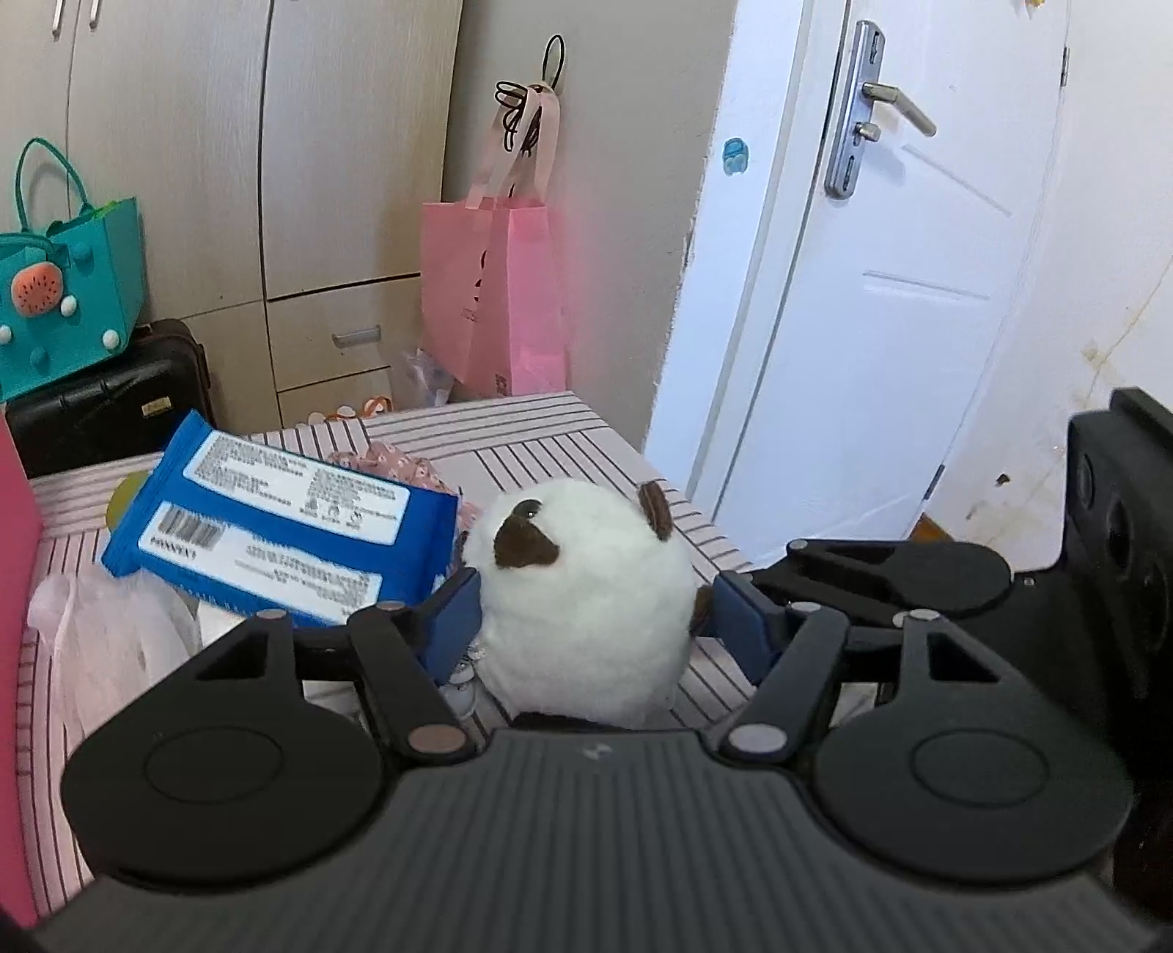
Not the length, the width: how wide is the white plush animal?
2.3in
